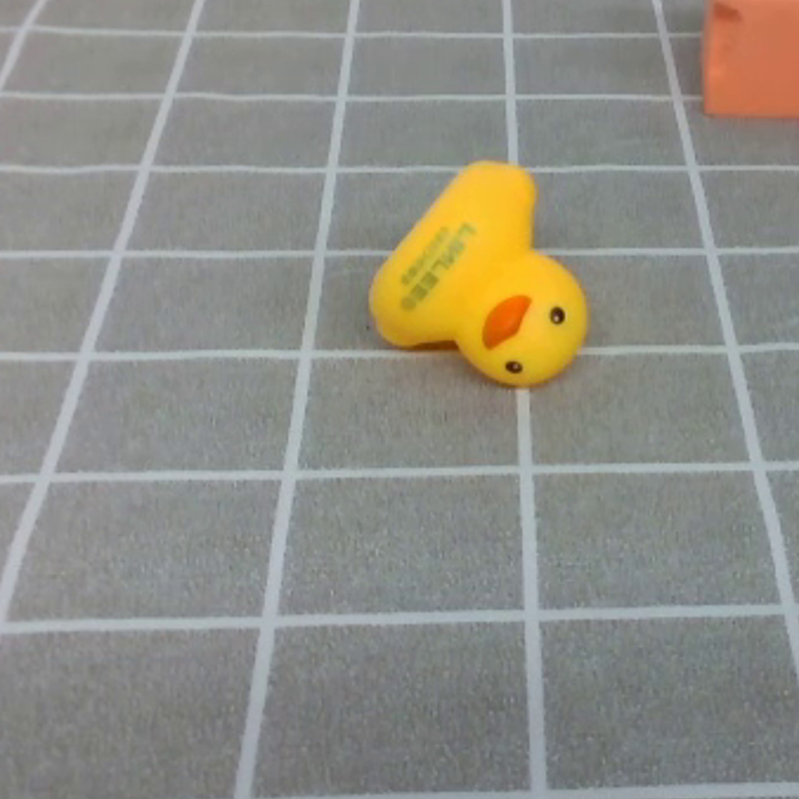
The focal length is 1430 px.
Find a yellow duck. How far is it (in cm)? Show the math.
Position in the image: (464, 282)
Edges: (417, 223), (575, 354)
Size in pixels = √((575 − 417)² + (354 − 223)²) = 205 px
Real size ≈ 4.5 cm
Distance from the camera = focal length × real size / size in pixels = 1430 × 4.5 / 205 = 31.4 cm
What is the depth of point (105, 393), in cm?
31.8
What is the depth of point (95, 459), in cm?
30.2
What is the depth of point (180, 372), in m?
0.323
